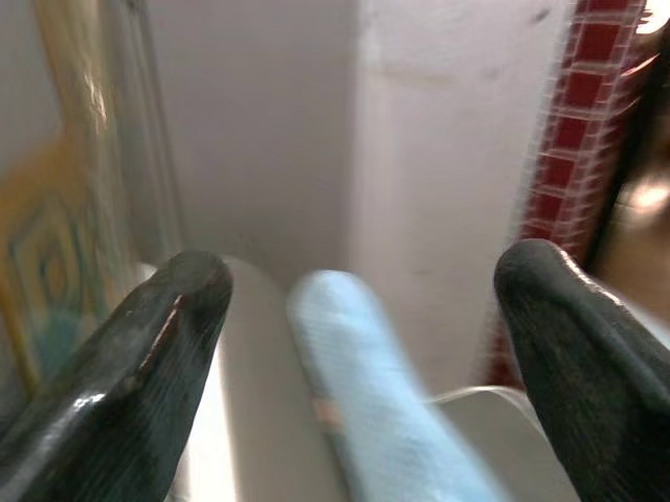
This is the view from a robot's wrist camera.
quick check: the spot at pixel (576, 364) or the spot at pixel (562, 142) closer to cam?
The spot at pixel (576, 364).
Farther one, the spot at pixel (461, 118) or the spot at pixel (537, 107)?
The spot at pixel (461, 118).
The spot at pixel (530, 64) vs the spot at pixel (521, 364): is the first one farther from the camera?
Yes.
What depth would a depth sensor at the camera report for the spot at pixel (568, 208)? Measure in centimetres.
56.8 cm.
